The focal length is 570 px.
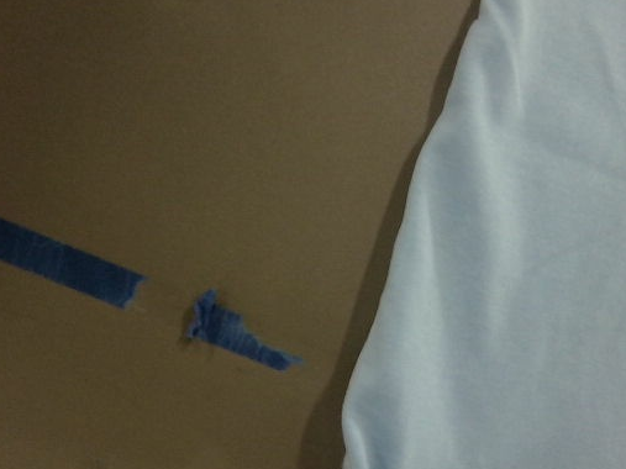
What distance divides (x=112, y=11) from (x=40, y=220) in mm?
63

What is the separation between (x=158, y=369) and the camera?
16.1 centimetres

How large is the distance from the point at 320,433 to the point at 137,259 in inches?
2.84

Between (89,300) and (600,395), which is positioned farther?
(600,395)

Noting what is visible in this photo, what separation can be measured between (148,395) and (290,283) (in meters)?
0.050

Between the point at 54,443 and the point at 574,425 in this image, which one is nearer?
the point at 54,443

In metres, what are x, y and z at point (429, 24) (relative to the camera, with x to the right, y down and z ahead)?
(0.037, -0.067, 0.180)

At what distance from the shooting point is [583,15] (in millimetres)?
190

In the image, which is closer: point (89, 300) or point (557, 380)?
point (89, 300)

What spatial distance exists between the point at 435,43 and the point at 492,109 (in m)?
0.028

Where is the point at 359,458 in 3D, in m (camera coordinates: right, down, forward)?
(0.013, 0.064, 0.165)

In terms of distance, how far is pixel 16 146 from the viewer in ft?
0.518

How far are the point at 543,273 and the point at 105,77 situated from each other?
0.145 metres

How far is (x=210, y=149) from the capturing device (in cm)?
16.7

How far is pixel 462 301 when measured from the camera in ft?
0.576

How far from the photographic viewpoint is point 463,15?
183 millimetres

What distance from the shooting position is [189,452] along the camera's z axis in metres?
0.161

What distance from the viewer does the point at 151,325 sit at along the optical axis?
6.34 inches

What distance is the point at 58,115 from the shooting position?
160mm

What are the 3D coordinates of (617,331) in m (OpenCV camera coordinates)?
(0.099, 0.032, 0.185)

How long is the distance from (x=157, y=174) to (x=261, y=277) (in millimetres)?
42
